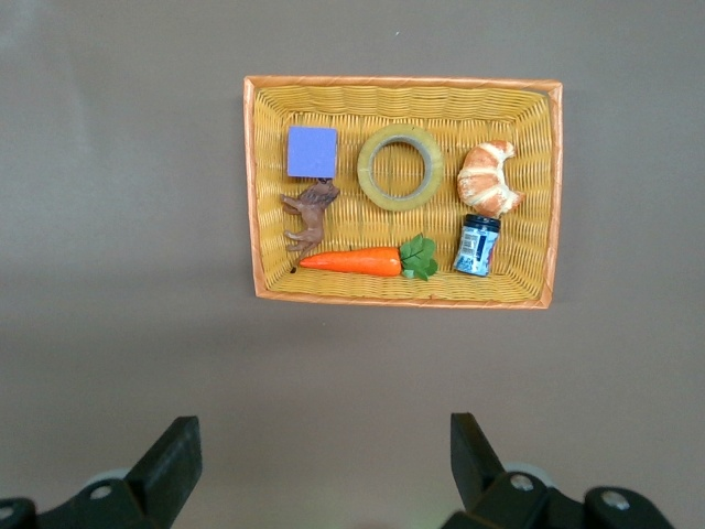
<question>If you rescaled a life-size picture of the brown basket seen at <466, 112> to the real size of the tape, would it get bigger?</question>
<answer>no</answer>
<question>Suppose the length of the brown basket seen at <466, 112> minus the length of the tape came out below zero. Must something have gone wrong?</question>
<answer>yes</answer>
